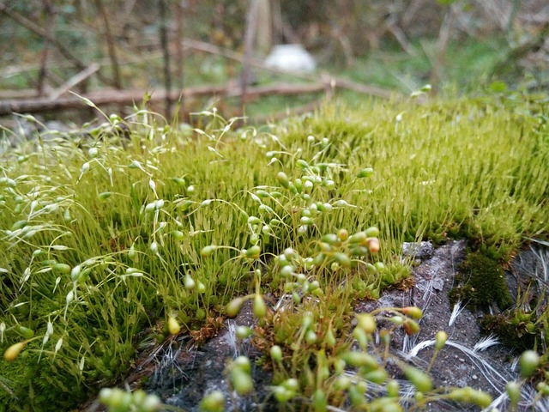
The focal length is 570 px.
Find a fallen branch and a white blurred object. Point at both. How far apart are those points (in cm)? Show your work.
Fallen branch: at (296, 75), depth ≈ 194.3 cm
White blurred object: at (291, 58), depth ≈ 256.0 cm
Difference in the image plane ≈ 21.5 cm
Depth difference = 256.0 − 194.3 = 61.7 cm
Straight-line distance = √(difference in the image plane² + depth difference²) = √(21.5² + 61.7²) = 65.3 cm
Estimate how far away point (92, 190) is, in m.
0.857
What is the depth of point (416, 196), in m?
0.837
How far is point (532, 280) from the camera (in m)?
0.795
